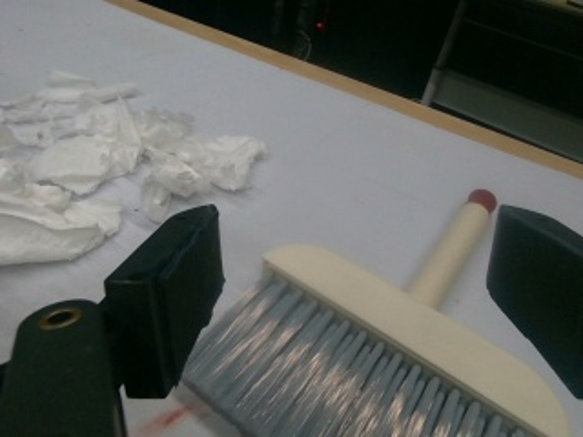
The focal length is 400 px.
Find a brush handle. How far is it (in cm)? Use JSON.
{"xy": [430, 286], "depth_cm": 23.6}
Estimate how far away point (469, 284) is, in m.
0.253
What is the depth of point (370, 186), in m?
0.319
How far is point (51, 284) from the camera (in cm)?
19.9
